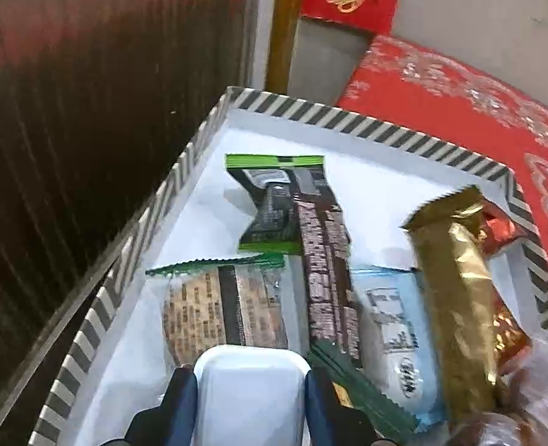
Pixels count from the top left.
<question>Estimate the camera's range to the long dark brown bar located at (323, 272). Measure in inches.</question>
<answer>6.6 in</answer>
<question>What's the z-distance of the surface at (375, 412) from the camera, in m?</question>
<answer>0.125 m</answer>
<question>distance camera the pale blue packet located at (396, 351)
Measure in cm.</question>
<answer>14.7 cm</answer>
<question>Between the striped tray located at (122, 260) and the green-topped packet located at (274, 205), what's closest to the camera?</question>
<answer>The striped tray</answer>
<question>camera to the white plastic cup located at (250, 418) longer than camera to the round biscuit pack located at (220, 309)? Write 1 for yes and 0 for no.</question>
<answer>0</answer>
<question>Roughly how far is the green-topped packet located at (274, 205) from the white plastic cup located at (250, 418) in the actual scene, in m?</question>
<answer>0.110 m</answer>
